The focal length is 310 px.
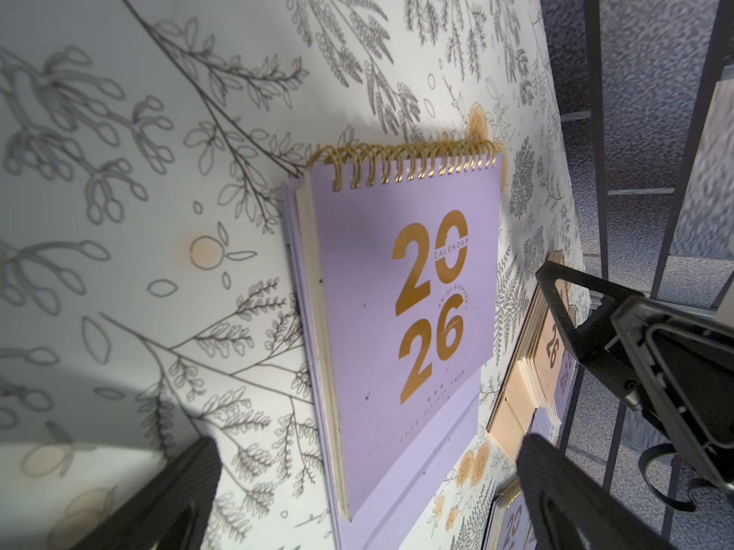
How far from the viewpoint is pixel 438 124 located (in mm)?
164

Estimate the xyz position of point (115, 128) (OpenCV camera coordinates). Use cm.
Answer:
(-5.7, -3.1, 7.0)

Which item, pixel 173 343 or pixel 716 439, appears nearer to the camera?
pixel 173 343

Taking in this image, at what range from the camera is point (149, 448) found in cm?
8.5

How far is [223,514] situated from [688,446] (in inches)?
9.39

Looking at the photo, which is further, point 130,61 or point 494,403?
point 494,403

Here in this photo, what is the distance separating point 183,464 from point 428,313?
0.116m

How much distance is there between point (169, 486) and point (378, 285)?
86mm

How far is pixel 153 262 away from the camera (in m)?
0.079

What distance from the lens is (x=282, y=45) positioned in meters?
0.095

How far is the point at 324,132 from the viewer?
0.112 meters

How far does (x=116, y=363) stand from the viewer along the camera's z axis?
0.077 m

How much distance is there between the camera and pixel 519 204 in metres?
0.271

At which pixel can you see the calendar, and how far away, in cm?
[397,308], 13.8 cm

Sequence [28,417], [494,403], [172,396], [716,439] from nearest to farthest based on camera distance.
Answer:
[28,417] → [172,396] → [716,439] → [494,403]

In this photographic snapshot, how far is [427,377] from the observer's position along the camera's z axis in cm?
17.2

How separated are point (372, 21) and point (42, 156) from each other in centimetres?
11.3

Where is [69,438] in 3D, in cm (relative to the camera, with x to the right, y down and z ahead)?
(-7.0, 3.6, 7.2)
